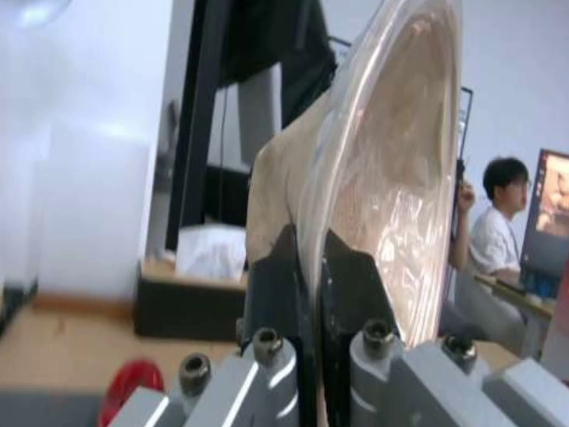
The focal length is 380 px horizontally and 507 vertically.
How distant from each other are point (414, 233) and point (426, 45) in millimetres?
75

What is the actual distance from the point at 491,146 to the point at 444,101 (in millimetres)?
3452

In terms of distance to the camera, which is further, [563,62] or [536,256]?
[563,62]

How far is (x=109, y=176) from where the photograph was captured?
2.041 feet

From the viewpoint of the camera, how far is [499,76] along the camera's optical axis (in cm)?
314.8

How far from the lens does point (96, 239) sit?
0.632m

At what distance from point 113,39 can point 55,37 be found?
0.287 ft

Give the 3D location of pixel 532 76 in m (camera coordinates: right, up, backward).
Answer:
(2.076, 0.862, -3.220)

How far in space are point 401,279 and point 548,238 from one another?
5.282ft

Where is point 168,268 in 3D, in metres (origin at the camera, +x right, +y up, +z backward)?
(-0.205, -0.072, -0.661)

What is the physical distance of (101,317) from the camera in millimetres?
631

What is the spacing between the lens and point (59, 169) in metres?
0.602

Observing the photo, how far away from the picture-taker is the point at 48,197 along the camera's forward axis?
0.603 metres

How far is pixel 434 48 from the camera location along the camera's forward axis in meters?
0.188

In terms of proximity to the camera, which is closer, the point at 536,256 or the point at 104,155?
the point at 104,155

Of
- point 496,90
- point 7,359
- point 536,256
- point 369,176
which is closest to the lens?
point 369,176

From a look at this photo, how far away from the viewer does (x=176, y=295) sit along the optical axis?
1.992 feet
